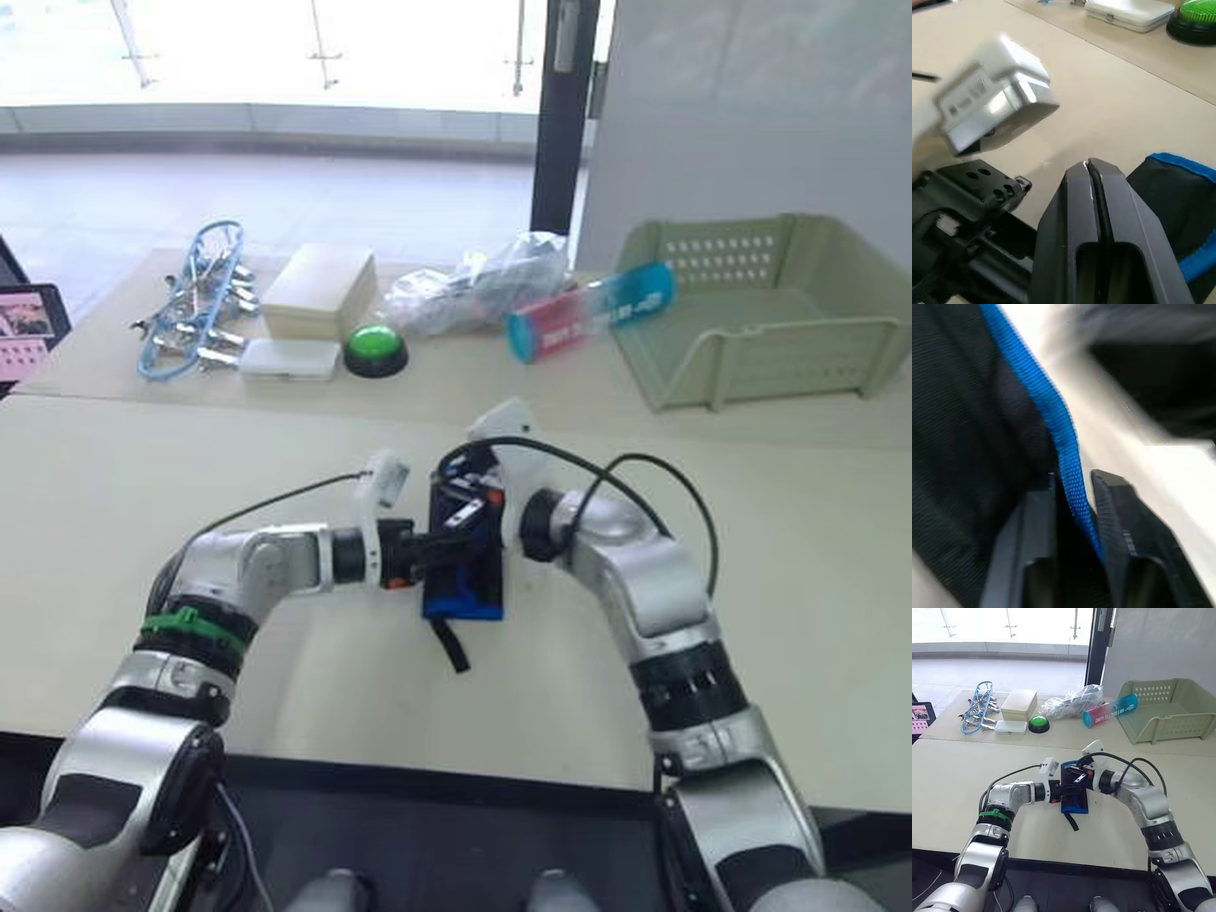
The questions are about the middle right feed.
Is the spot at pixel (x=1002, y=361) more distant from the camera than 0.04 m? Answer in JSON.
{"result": true}
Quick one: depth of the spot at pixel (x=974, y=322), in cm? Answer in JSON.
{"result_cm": 8.9}
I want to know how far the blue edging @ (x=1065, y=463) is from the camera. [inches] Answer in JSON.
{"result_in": 3.7}
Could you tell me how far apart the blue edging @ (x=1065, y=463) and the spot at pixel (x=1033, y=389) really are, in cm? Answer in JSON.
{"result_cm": 3.1}
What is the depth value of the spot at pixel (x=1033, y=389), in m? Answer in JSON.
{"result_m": 0.094}
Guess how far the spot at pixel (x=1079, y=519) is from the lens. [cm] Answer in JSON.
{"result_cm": 8.9}
